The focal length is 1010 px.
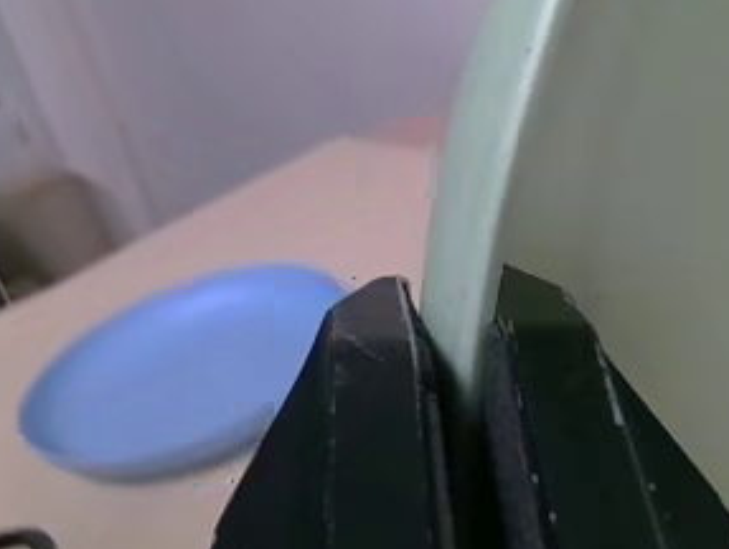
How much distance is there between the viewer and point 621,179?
108 mm

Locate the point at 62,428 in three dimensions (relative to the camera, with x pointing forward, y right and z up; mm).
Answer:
(560, -169, -86)

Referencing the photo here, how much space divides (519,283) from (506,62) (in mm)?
19

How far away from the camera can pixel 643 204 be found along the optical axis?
0.112 meters

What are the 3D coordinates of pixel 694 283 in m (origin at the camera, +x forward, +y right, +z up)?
(0.123, 0.040, -0.001)

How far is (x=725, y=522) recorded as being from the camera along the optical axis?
67 millimetres

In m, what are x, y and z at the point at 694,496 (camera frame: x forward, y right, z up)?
(0.068, 0.022, -0.015)

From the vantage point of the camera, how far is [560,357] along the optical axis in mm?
75

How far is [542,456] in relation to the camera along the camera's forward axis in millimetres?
68

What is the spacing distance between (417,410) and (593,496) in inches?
0.51

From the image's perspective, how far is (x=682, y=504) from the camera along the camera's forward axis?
0.067 meters

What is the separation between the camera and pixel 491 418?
7.4 centimetres

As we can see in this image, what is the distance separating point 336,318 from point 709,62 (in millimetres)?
60

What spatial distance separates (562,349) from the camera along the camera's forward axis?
75 millimetres

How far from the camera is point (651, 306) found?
118mm

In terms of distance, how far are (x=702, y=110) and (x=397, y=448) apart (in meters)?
0.066
